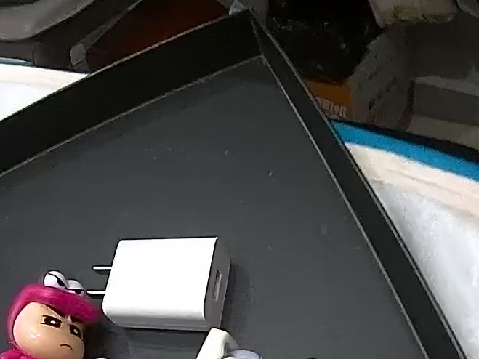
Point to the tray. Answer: x=234, y=182
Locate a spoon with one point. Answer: Not found.
